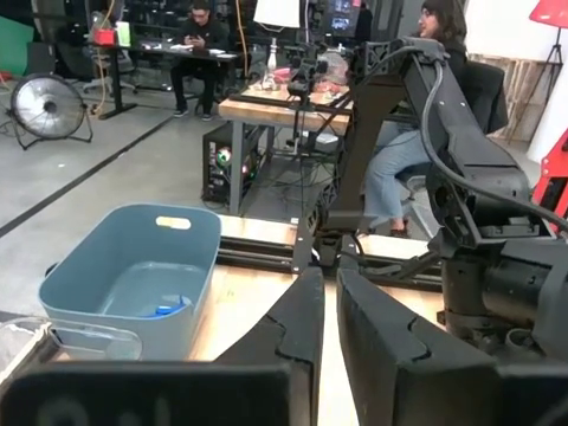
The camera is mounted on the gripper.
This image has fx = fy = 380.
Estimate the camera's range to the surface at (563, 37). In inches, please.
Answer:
156.9 inches
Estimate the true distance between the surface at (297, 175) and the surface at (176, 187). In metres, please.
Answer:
0.901 metres
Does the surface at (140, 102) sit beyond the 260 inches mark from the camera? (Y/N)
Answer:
N
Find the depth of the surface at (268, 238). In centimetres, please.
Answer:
82.0 centimetres
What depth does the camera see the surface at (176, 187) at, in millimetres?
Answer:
2875 millimetres
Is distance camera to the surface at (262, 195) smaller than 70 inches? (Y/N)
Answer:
N
